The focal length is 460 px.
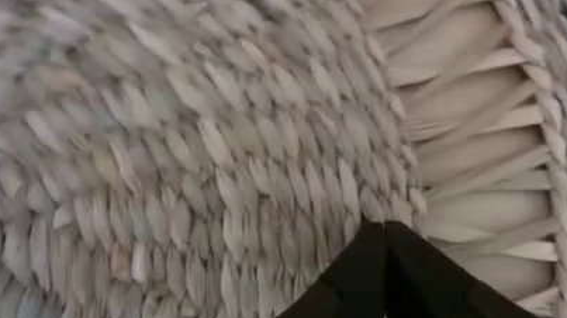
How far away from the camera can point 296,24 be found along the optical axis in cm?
10.7

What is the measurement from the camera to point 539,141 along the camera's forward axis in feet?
0.355

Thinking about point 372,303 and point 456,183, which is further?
point 456,183

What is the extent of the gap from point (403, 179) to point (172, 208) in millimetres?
53

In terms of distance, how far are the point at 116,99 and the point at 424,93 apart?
0.071m

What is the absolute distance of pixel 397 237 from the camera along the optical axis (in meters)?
0.093

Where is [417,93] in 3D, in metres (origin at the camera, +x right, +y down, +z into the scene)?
(0.033, -0.016, 0.109)

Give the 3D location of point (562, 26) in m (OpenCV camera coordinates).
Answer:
(0.073, -0.035, 0.112)

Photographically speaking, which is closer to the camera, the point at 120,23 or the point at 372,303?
the point at 372,303

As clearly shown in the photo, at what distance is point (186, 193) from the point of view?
0.339ft

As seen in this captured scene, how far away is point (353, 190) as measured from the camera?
4.20 inches

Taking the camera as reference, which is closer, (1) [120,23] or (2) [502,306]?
(2) [502,306]

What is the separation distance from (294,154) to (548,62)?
69mm

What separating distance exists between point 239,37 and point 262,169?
1.22 inches

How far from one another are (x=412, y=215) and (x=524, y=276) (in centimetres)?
3.2

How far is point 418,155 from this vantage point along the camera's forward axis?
10.8cm

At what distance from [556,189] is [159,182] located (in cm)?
9.5

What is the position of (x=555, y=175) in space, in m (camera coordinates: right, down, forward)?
(0.068, 0.004, 0.107)

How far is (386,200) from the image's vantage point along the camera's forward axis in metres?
0.107

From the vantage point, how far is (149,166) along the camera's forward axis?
0.103 meters

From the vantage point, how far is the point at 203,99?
10.4cm
